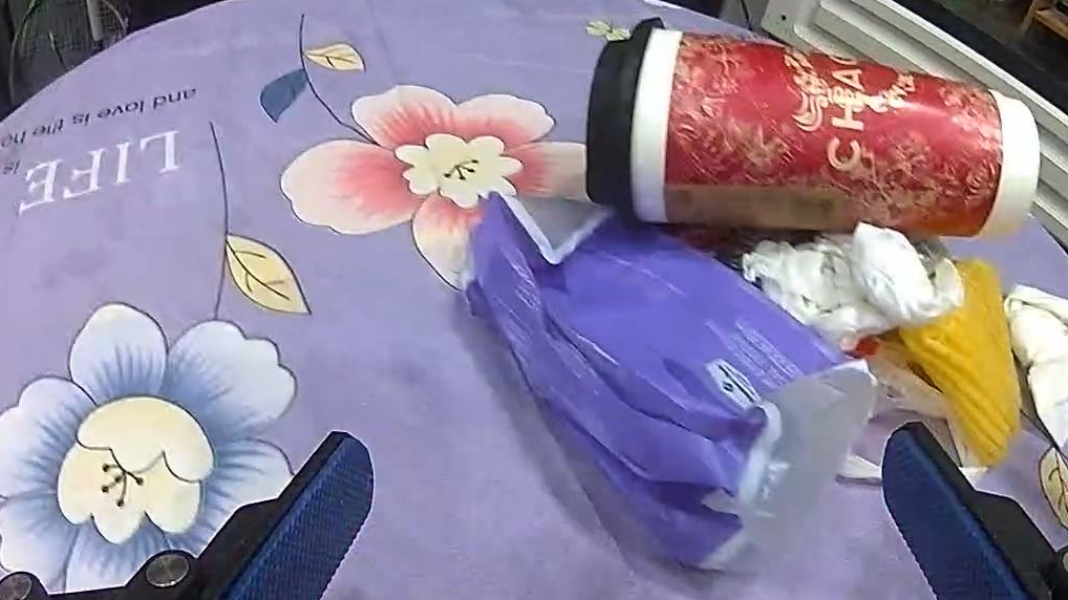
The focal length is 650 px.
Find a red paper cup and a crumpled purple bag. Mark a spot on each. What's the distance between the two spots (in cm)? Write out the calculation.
Red paper cup: pixel (812, 146), depth ≈ 22.4 cm
Crumpled purple bag: pixel (639, 375), depth ≈ 18.2 cm
Difference in the image plane ≈ 9.7 cm
Depth difference = 22.4 - 18.2 = 4.2 cm
Straight-line distance = √(difference in the image plane² + depth difference²) = √(9.7² + 4.2²) = 10.6 cm
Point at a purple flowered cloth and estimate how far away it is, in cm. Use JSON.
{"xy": [103, 281], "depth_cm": 20.5}
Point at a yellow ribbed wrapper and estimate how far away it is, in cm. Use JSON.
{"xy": [968, 375], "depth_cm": 22.2}
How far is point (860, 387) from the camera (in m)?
0.195
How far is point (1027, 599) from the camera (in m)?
0.061
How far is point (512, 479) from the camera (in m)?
0.200
